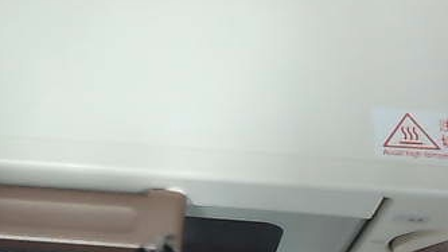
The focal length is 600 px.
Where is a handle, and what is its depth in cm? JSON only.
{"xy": [11, 218], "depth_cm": 24.4}
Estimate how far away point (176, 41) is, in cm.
27.0
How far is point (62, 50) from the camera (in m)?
0.27
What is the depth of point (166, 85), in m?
0.26
